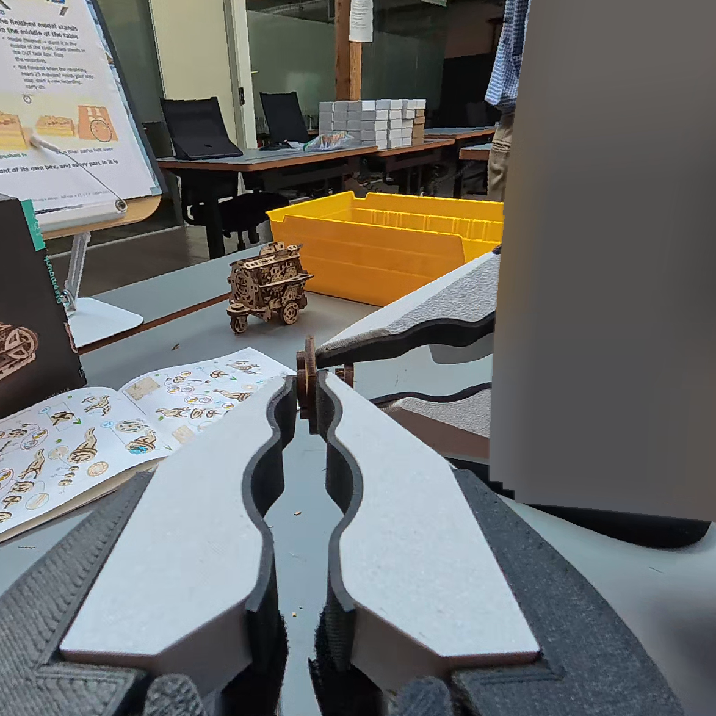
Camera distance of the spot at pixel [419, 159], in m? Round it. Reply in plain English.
Looking through the camera, the spot at pixel [419, 159] is about 3.89 metres away.
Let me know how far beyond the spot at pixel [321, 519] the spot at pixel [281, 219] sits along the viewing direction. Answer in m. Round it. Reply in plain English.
The spot at pixel [281, 219] sits deeper in the scene than the spot at pixel [321, 519], by 0.41 metres.
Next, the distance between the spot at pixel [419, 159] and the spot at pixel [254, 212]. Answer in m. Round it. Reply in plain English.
From the spot at pixel [419, 159] to the spot at pixel [254, 212] it is 1.48 metres.
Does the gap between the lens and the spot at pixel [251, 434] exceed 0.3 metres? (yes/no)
no
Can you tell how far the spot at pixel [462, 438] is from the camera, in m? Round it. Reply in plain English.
From the viewpoint of this photo, the spot at pixel [462, 438] is 0.15 metres away.
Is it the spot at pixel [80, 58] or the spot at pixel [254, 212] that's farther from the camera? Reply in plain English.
Between the spot at pixel [80, 58] and the spot at pixel [254, 212], the more distant from the lens is the spot at pixel [254, 212].
